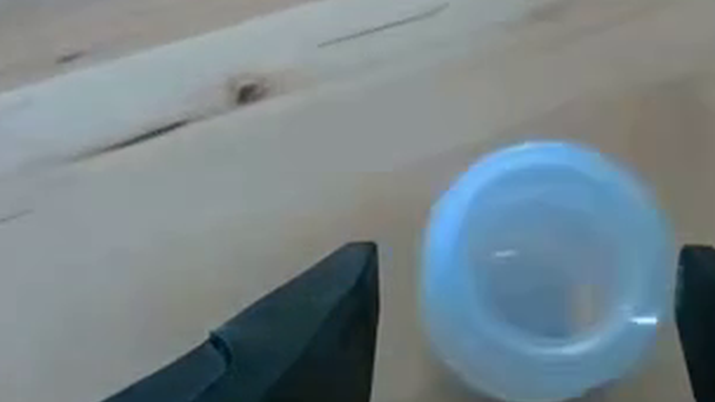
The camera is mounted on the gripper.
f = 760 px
When pixel (168, 262) and pixel (351, 295) are compared by distance to the camera, the closer is pixel (351, 295).
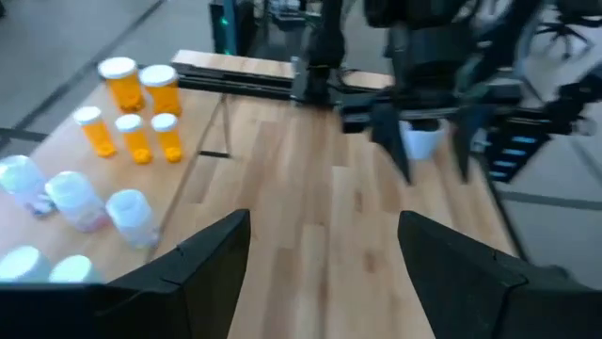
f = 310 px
When pixel (575, 218) and pixel (386, 221) are compared by distance to the camera, the closer is pixel (386, 221).
